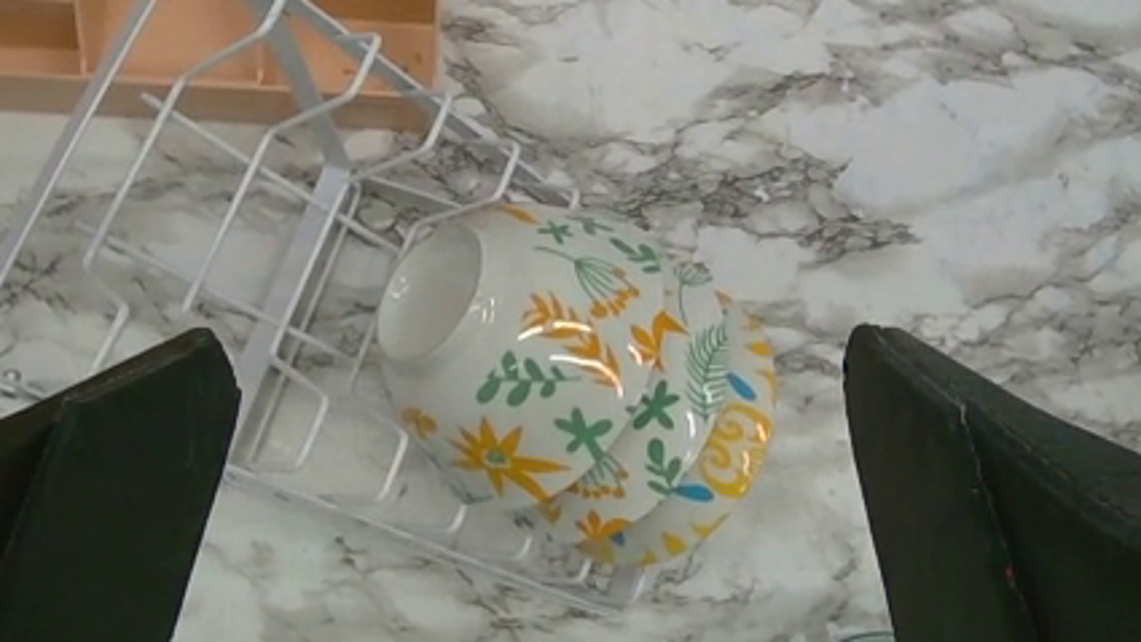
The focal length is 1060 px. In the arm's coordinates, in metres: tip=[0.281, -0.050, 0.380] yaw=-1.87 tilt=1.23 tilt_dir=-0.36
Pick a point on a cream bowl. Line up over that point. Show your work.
Cream bowl: pixel (516, 312)
Going straight down, the gripper lands at: (438, 528)
Offset right in the image ≈ 0.015 m
Offset up in the image ≈ 0.055 m
Image right, in the arm's axes = (cos(yaw), sin(yaw)) = (cos(-1.87), sin(-1.87)) = (-0.295, -0.956)
Image up, in the arm's axes = (-sin(yaw), cos(yaw)) = (0.956, -0.295)
Move = offset right × image right + offset up × image up = 0.015 × (-0.295, -0.956) + 0.055 × (0.956, -0.295) = (0.048, -0.031) m
Goal = tip + move = (0.281, -0.050) + (0.048, -0.031) = (0.329, -0.081) m
Length of the move = √(0.048² + (-0.031)²) = 0.057 m
Lined up before moving (within 0.02 m)? 0.057 ≥ 0.02, so no
